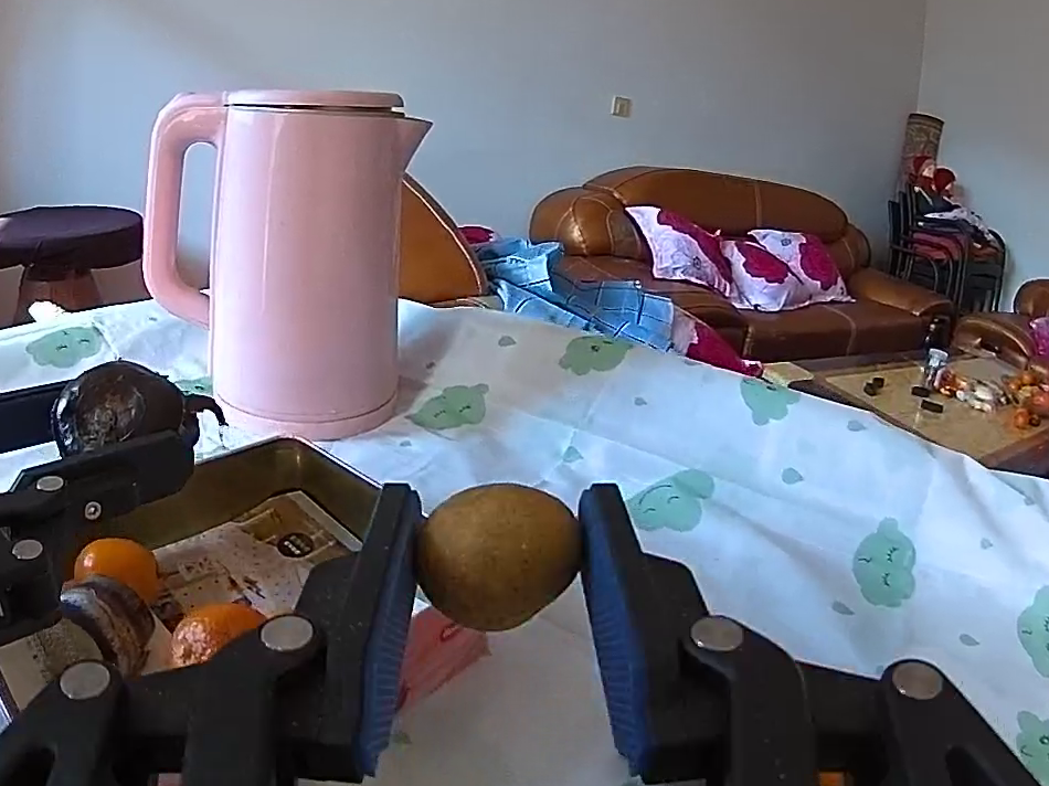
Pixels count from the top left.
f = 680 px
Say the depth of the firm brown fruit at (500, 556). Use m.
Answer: 0.103 m
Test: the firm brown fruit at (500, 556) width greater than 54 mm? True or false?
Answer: false
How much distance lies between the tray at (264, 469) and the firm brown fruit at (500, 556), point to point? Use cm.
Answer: 27.5 cm
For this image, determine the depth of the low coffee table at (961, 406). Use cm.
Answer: 153.7 cm
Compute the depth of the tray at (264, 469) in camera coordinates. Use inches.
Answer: 13.6 in
